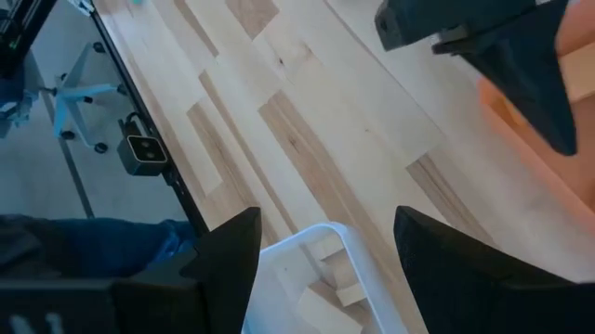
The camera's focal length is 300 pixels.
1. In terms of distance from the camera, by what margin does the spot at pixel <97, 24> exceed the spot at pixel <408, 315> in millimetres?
240mm
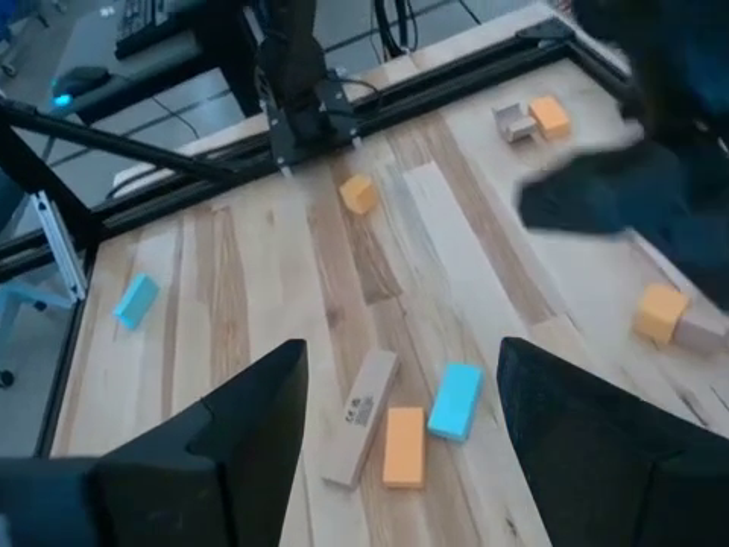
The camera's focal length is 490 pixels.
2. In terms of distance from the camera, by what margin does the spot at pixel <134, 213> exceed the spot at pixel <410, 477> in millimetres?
361mm
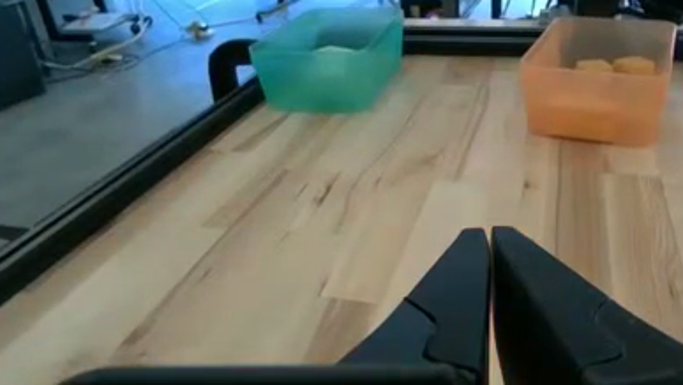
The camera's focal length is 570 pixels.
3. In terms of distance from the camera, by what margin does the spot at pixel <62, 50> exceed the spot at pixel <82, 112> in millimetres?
869mm
